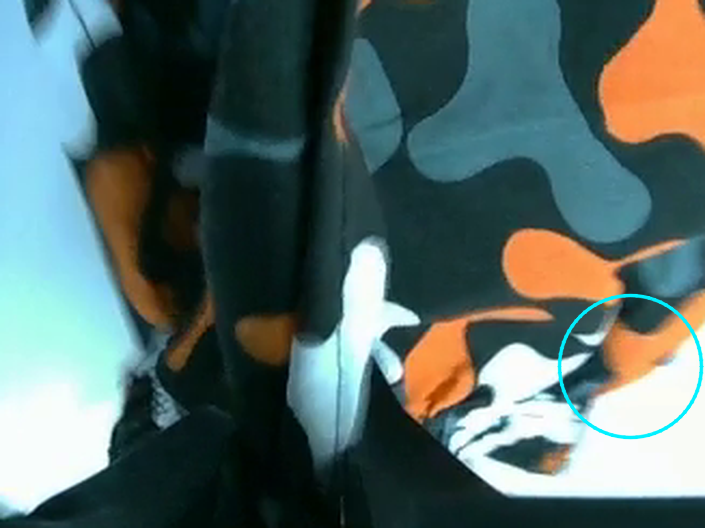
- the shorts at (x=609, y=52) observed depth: 20.3 cm
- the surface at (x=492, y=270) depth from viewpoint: 22.4 cm
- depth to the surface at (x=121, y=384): 24.0 cm
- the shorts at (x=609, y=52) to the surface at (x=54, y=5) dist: 12.7 cm
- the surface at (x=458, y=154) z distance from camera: 20.7 cm
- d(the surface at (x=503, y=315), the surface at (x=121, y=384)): 10.9 cm
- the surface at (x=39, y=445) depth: 24.5 cm
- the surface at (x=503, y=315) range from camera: 23.4 cm
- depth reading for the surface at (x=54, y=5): 17.1 cm
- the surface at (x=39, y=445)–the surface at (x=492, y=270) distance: 13.8 cm
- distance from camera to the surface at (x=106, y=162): 19.0 cm
